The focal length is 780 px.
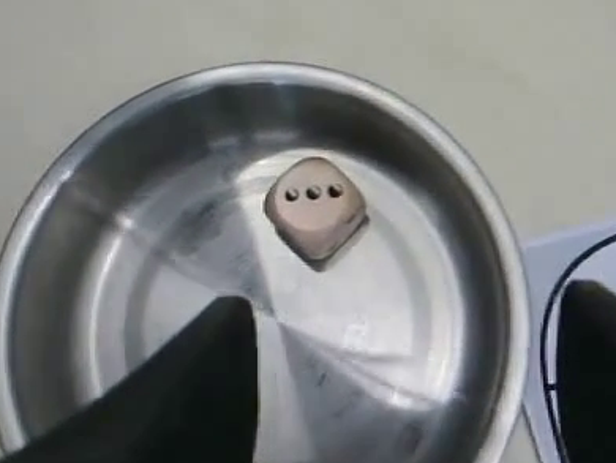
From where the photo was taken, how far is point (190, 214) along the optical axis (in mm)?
317

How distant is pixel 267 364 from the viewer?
0.993 ft

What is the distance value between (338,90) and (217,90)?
0.045 m

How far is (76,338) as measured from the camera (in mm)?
304

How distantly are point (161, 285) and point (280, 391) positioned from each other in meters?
0.062

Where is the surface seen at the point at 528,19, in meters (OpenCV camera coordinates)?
(0.096, -0.093, 0.329)

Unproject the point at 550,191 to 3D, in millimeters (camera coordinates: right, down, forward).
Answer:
(99, -16, 311)

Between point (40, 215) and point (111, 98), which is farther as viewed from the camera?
point (111, 98)

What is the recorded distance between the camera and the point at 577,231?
1.003 ft

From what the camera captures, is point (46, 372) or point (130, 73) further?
point (130, 73)

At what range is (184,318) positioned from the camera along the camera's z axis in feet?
1.018

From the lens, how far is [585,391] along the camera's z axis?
0.103 meters

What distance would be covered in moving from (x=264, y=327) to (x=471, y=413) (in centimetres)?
8.4

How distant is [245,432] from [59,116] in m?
0.253

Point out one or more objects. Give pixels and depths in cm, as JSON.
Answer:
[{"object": "die", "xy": [313, 207], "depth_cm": 29.1}]

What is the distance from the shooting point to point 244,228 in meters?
0.315

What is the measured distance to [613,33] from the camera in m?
0.324

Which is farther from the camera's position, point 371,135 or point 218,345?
point 371,135
